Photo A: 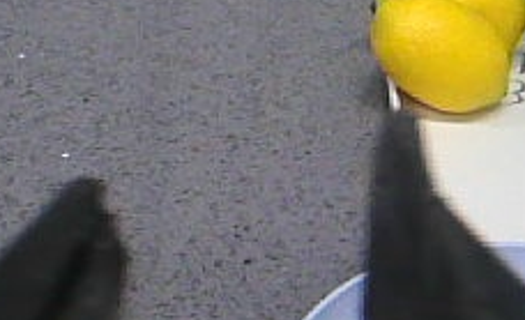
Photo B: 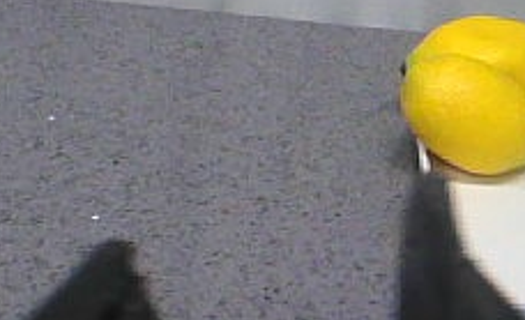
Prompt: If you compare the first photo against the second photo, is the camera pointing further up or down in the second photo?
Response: Up

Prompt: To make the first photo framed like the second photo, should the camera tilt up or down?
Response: Up

